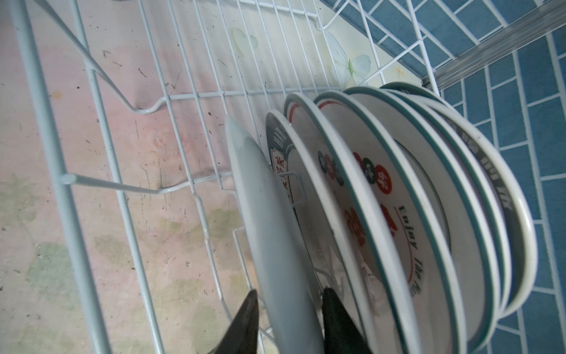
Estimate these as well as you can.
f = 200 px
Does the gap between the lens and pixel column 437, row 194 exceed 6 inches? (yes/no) No
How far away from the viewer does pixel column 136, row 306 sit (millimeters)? Maybe 169 millimeters.
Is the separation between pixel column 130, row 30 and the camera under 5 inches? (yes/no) No
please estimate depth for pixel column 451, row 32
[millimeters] It's about 395 millimeters away.
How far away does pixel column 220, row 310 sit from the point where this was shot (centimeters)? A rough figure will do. The depth is 20 centimeters.
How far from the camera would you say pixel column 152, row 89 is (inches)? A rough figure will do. It's about 8 inches away.
